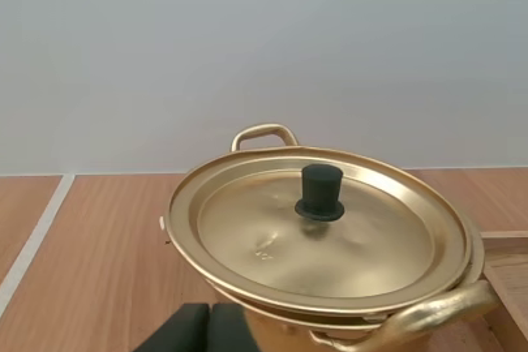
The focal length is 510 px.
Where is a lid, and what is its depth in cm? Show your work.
Position in the image: (351, 237)
Endpoints: (181, 182), (455, 282)
Size in the image = √((455 - 181)² + (282 - 182)²) = 292 px
True size ≈ 16.4 cm
Depth = focal length × true size / size in the image = 510 × 16.4 / 292 = 28.6 cm
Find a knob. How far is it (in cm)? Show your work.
Position in the image: (318, 205)
Endpoints: (319, 164), (319, 220)
Size in the image = 220 - 164 = 56 px
True size ≈ 3.1 cm
Depth = focal length × true size / size in the image = 510 × 3.1 / 56 = 28.2 cm
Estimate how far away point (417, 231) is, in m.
0.283
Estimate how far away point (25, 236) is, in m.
0.395
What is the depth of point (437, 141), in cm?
49.2
